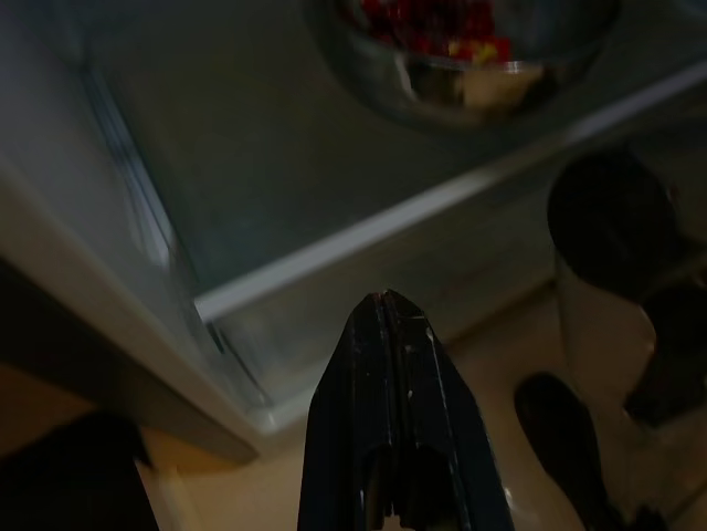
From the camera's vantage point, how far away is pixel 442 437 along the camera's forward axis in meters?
0.067

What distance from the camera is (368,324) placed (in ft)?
0.296

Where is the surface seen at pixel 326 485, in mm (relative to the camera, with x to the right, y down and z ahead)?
(-4, 32, 65)

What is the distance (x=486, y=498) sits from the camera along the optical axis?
0.064 m

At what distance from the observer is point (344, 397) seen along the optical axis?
75mm

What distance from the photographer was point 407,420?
0.228 ft

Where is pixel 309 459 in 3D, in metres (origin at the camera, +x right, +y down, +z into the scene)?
(-0.007, 0.031, 0.071)

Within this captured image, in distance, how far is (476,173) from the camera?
234 millimetres

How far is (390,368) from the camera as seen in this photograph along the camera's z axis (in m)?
0.078

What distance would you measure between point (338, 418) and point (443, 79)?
0.554ft

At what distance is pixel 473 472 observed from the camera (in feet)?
0.214

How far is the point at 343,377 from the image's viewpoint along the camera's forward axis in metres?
0.079

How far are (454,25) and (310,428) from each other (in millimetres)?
261

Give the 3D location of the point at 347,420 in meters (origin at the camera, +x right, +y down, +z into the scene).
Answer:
(-0.001, 0.025, 0.071)

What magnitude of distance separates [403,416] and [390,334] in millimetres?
18
